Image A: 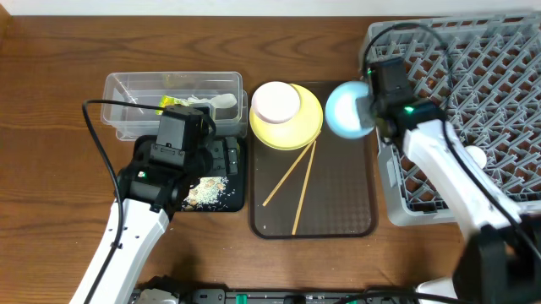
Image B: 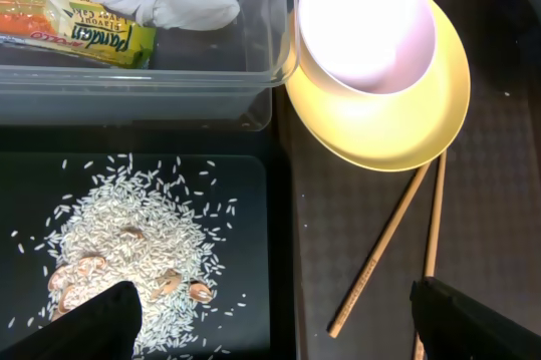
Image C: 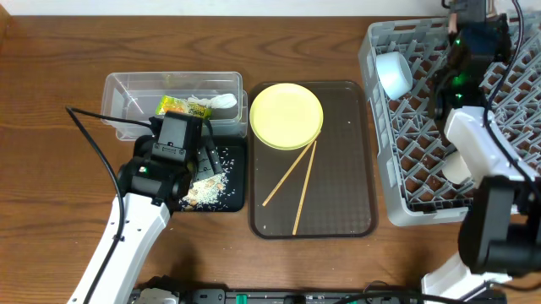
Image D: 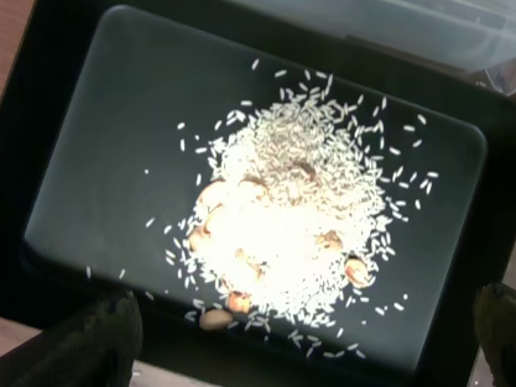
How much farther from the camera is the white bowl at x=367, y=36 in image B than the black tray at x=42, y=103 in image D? 88 millimeters
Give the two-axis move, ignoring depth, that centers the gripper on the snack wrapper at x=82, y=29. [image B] left by 140 millimeters; up by 68 millimeters
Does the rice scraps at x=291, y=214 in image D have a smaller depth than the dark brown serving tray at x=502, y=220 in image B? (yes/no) yes
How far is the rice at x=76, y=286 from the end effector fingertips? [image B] 194 millimeters
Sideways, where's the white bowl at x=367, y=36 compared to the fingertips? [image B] right by 88 millimeters
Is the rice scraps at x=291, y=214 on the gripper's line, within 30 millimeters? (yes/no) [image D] no
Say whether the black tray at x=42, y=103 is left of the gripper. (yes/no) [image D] yes
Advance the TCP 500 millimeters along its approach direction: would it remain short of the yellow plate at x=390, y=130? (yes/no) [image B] no
